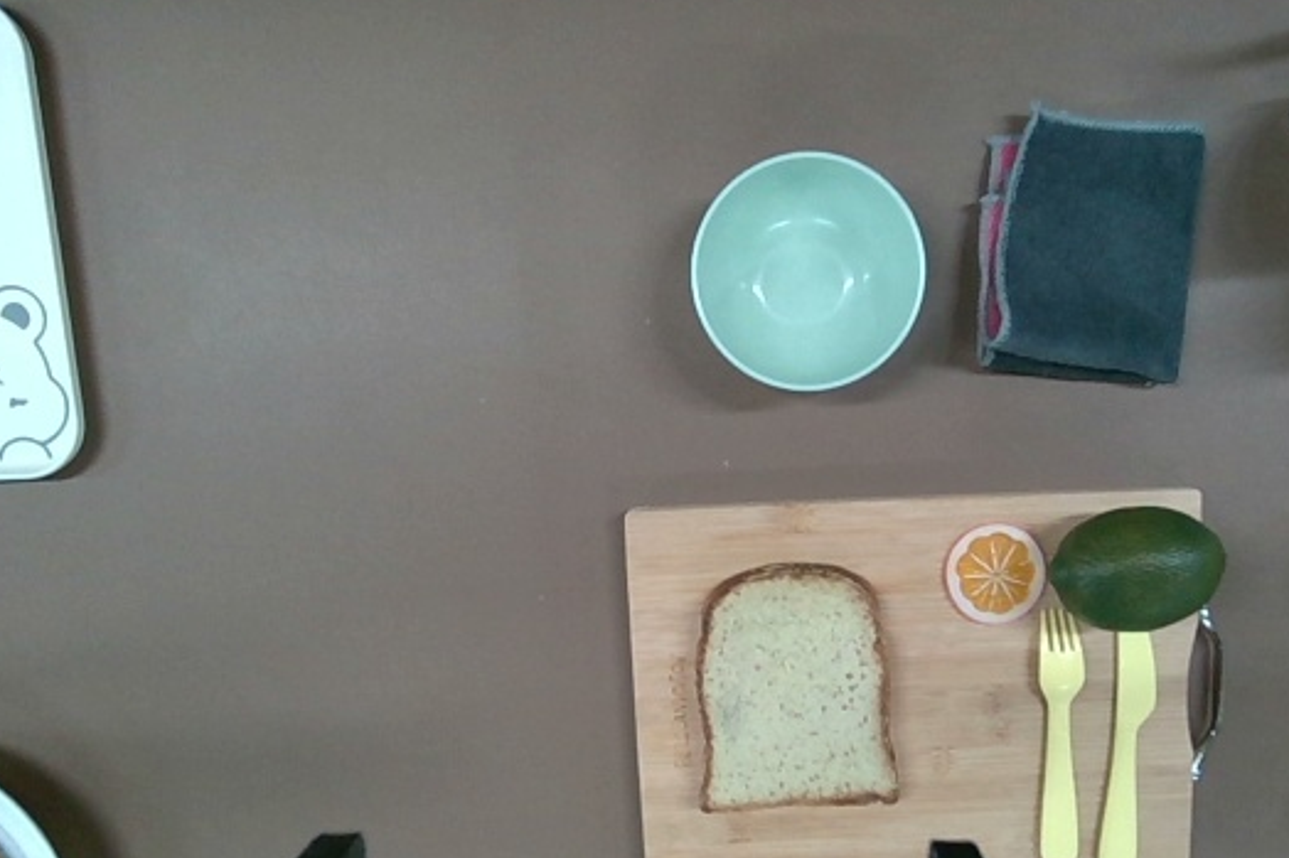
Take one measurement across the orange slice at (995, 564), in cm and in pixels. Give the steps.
Actual span ≈ 5.7 cm
Opposite edges: (995, 524), (995, 623)
Span in pixels = 623 − 524 = 99 px
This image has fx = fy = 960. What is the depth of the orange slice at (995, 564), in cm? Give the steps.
Depth = focal length × actual span / span in pixels = 960 × 5.7 / 99 = 55.3 cm
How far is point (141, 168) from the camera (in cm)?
54.1
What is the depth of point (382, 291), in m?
0.547
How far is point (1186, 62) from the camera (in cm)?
52.0
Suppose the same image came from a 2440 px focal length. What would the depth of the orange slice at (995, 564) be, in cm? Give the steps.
Depth = focal length × actual span / span in pixels = 2440 × 5.7 / 99 = 140.5 cm
